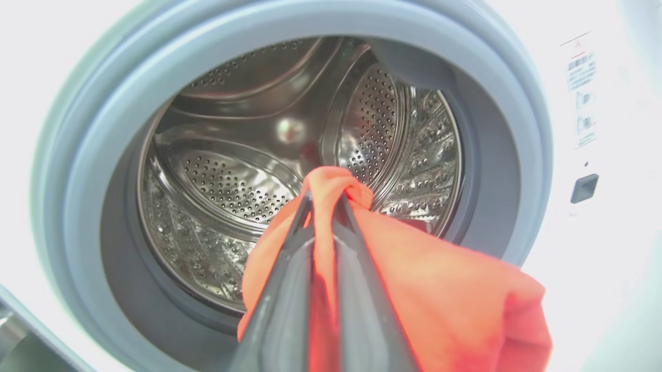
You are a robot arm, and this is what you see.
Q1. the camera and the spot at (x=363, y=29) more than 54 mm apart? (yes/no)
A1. yes

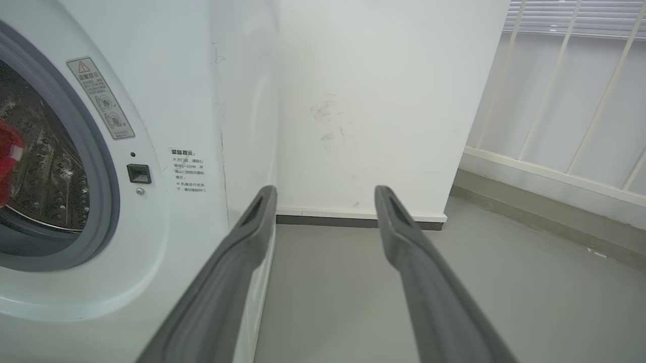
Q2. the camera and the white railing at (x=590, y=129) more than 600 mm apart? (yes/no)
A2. yes

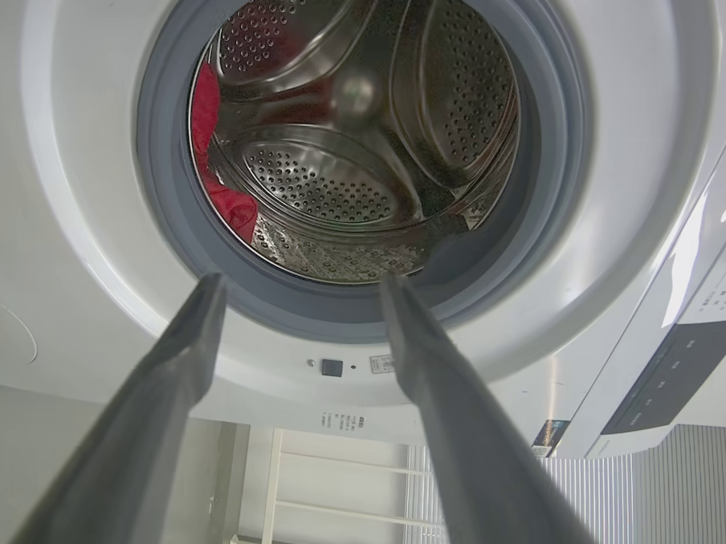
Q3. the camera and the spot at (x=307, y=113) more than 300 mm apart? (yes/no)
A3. yes

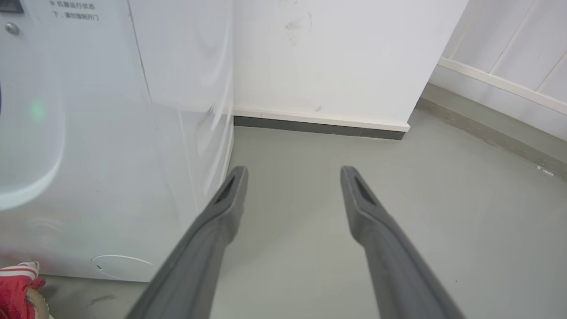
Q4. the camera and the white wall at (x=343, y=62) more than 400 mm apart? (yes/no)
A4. yes

